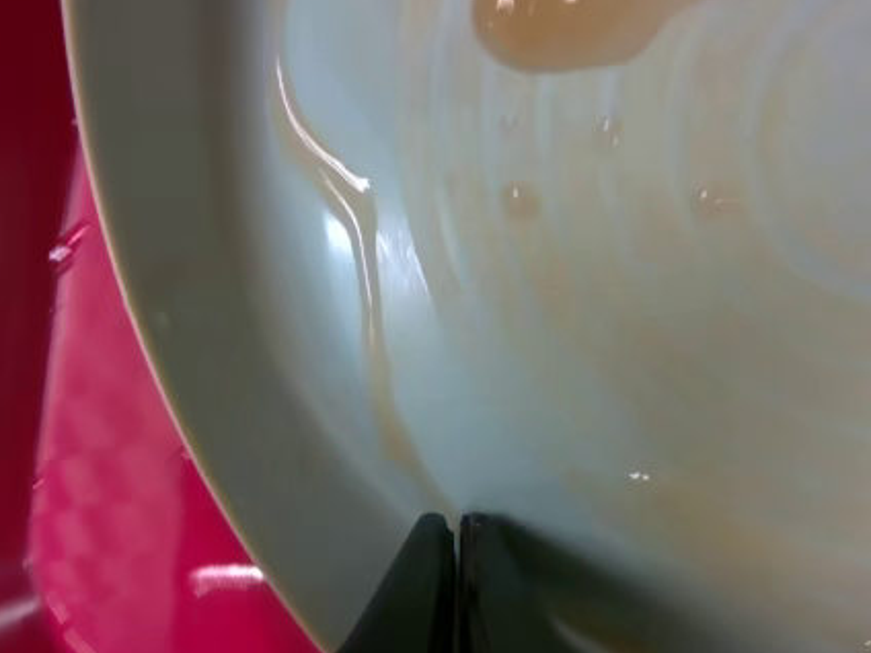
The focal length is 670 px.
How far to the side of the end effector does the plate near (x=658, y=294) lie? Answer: Estimate: 2.4 centimetres to the right.
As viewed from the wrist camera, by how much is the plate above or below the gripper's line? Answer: Should be 4.0 centimetres up.
